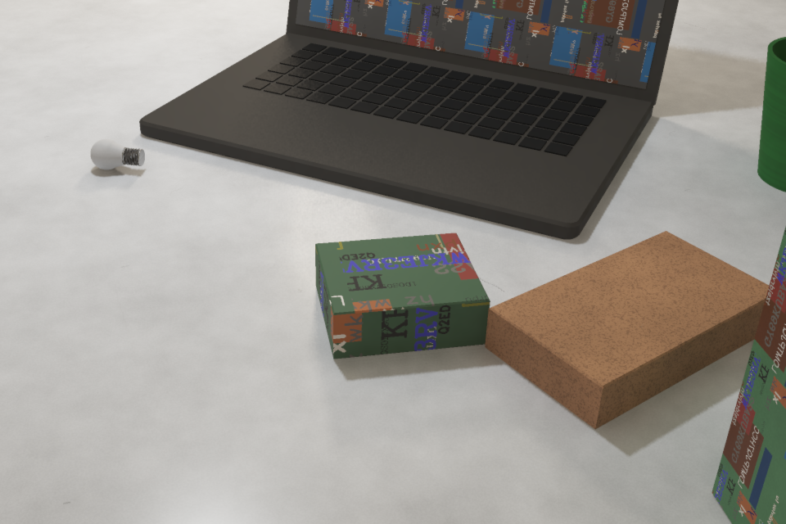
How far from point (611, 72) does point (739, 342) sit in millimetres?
325

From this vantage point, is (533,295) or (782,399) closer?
(782,399)

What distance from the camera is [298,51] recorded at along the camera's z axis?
0.843 meters

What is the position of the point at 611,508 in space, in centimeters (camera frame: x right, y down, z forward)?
(9.3, 10.6, 42.3)

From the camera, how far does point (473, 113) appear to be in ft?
2.443

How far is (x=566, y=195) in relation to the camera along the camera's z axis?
63.8 cm

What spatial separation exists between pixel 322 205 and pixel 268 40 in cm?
31.6

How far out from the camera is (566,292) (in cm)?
51.6

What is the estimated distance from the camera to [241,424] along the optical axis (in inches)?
18.16

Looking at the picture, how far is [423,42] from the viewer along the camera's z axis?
32.96 inches

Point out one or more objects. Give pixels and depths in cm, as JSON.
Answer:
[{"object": "laptop", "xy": [443, 101], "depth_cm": 76.3}, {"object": "bulb", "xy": [115, 155], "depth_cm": 66.4}]

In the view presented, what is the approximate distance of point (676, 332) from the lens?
0.488 m

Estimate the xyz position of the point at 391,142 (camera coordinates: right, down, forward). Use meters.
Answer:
(-0.001, -0.084, 0.698)

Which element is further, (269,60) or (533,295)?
(269,60)

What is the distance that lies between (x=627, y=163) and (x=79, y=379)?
0.412 m

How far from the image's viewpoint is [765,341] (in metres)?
0.380

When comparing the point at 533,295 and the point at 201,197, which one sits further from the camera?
the point at 201,197

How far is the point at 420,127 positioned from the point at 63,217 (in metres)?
0.258
